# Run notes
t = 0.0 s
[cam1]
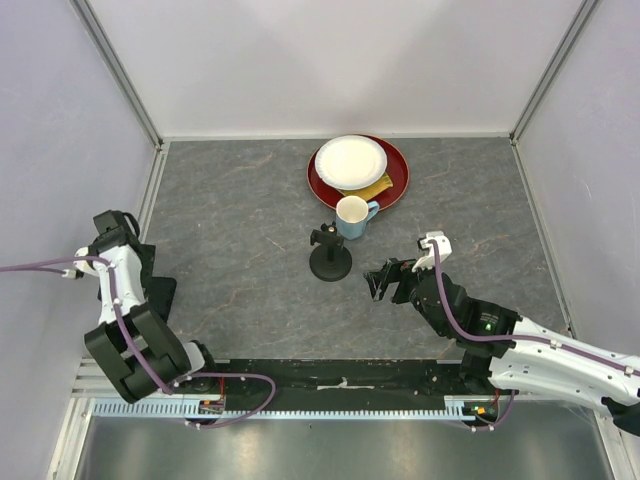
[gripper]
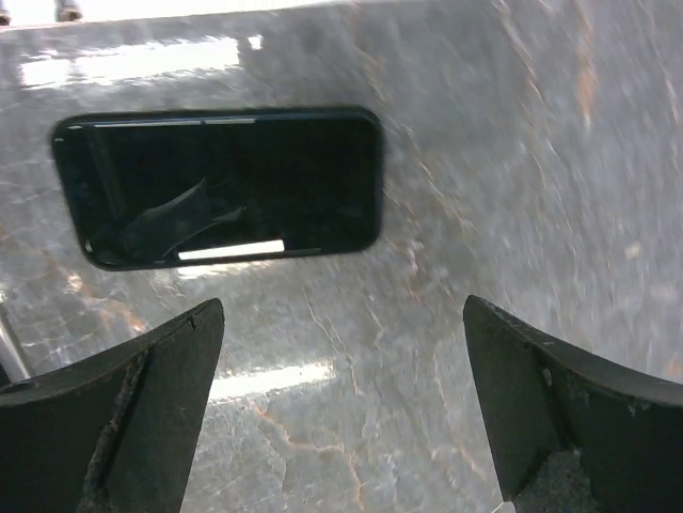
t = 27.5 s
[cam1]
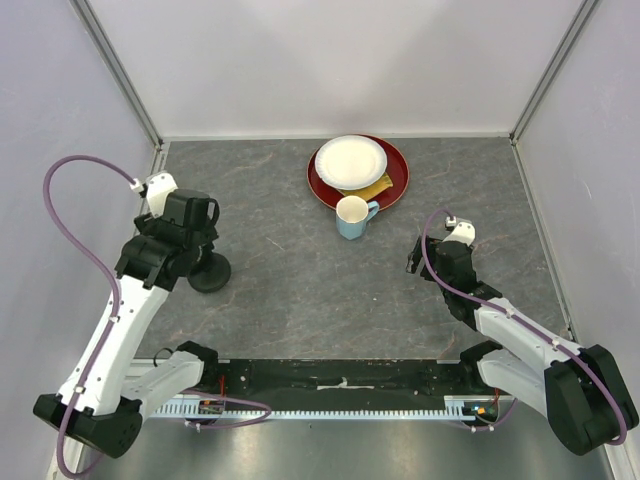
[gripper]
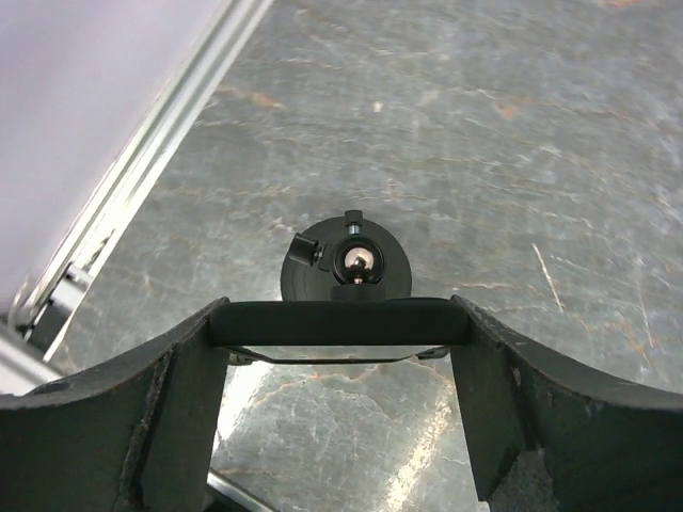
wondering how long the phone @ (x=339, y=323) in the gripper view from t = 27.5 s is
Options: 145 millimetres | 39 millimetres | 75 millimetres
75 millimetres

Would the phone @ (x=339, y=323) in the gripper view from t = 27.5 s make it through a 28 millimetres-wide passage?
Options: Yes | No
Yes

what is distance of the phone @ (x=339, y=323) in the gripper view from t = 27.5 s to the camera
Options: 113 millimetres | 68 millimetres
113 millimetres

